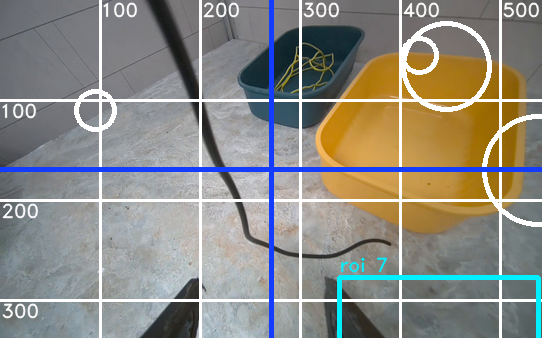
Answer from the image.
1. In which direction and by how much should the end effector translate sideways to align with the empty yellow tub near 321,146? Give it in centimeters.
6.7 centimetres right
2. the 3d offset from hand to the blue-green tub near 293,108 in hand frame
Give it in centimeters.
5.2 centimetres right, 5.1 centimetres up, 24.2 centimetres forward
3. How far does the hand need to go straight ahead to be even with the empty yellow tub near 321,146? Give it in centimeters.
13.5 centimetres
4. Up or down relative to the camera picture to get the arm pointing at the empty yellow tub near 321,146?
up
